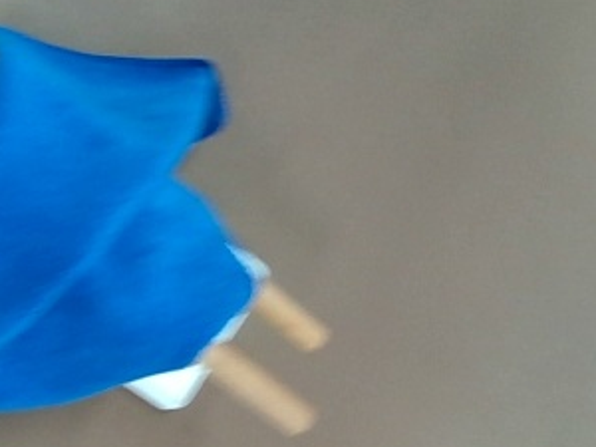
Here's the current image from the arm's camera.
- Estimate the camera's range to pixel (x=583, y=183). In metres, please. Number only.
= 0.625
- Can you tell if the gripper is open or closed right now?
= No, I can't tell, because no gripper fingers can be clearly made out in the photo.
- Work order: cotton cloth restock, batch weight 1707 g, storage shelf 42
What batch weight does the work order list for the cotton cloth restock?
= The work order lists a batch weight of 1707 g.
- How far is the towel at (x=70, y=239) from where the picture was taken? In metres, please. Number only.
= 0.289
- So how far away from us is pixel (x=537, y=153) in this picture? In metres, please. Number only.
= 0.600
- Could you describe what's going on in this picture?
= A bright blue, cloth-like item fills much of the left side, with something white peeking out from under its edge. Two tan, stick-like pieces extend from beneath it toward the lower middle. The background is a plain grayish-brown surface, and the whole image is rather blurry.
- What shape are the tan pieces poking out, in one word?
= Cylindrical
